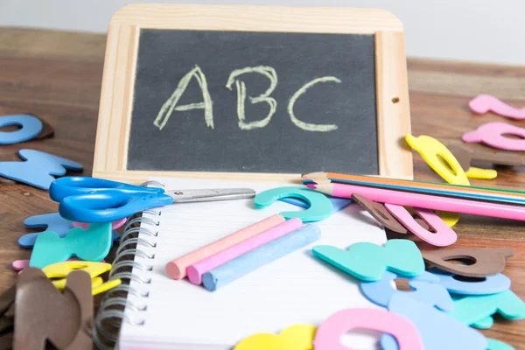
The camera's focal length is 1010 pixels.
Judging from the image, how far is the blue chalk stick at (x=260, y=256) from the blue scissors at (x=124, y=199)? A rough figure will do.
approximately 96 mm

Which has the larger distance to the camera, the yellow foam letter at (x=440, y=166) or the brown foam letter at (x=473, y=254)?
the yellow foam letter

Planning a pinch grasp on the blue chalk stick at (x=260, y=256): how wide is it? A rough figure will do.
approximately 10 mm

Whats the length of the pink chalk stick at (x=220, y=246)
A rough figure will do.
approximately 71 mm

